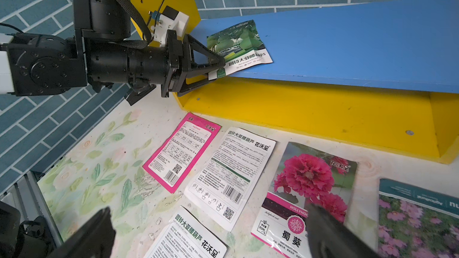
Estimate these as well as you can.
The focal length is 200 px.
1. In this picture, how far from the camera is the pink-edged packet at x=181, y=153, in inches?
18.4 in
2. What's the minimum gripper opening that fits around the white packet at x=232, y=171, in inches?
4.0 in
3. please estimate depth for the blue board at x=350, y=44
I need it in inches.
12.7 in
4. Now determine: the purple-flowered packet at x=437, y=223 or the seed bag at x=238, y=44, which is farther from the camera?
the seed bag
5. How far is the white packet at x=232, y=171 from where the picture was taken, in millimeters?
399 mm
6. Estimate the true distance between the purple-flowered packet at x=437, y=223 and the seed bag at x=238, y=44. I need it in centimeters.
38.2 cm
